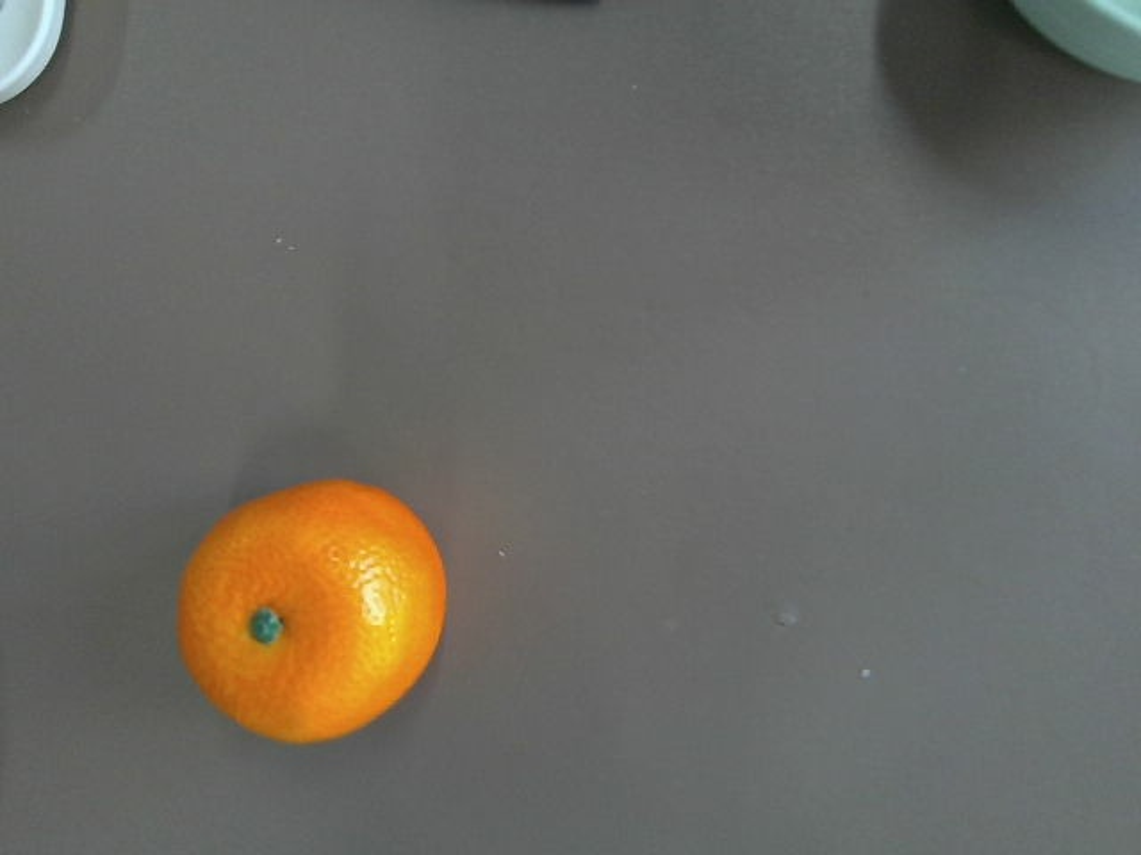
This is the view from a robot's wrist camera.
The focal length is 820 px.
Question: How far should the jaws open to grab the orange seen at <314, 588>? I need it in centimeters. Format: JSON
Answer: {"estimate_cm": 7.2}

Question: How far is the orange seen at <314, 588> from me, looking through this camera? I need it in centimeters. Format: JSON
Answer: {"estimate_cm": 21.6}

